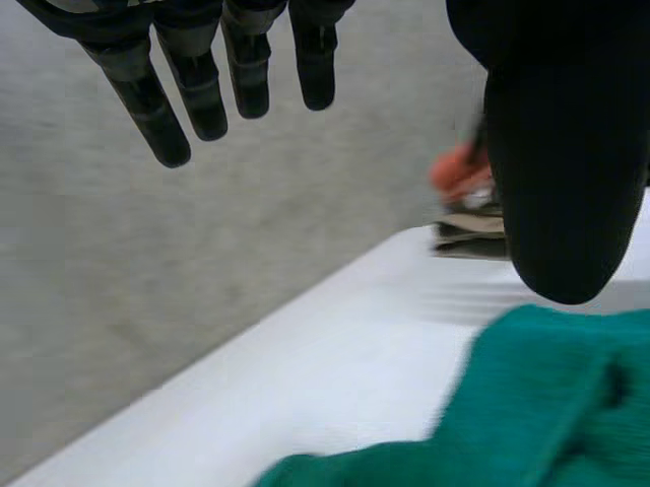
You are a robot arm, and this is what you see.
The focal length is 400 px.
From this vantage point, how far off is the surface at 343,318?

57.1 cm.

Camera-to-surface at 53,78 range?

58.5 cm.

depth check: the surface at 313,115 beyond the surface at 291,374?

Yes.

